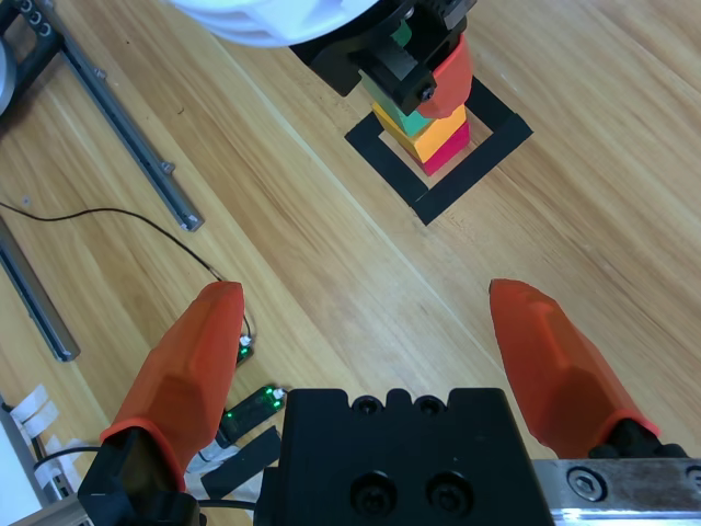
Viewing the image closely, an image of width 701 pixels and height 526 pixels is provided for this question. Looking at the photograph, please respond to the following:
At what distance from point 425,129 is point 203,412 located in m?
0.207

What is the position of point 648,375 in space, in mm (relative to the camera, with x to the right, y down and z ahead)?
(197, 68, 280)

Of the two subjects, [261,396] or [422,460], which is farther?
[261,396]

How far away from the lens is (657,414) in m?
0.278

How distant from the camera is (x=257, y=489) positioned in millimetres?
357

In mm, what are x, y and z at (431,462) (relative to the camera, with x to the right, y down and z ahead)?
(13, 31, 70)

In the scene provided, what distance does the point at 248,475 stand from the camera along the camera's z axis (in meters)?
0.361

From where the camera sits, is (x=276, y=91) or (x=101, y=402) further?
(x=101, y=402)

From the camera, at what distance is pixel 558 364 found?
10.2cm

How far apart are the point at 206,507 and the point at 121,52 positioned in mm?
444

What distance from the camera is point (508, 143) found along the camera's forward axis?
0.315 m

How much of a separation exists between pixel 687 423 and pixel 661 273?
0.097m

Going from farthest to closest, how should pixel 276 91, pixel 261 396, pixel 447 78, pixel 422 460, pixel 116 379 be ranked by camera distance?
1. pixel 116 379
2. pixel 276 91
3. pixel 261 396
4. pixel 447 78
5. pixel 422 460

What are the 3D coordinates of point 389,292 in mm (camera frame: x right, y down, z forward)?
(30, 15, 335)

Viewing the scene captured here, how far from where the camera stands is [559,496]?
0.071 metres

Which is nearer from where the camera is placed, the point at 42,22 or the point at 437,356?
the point at 437,356

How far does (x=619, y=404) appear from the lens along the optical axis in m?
0.091

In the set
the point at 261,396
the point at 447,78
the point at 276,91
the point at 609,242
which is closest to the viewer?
the point at 447,78

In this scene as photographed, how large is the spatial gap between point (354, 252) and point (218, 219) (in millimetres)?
131

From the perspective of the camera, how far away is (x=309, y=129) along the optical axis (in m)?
0.363

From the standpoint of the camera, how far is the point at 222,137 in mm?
388

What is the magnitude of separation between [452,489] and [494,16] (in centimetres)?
35.5
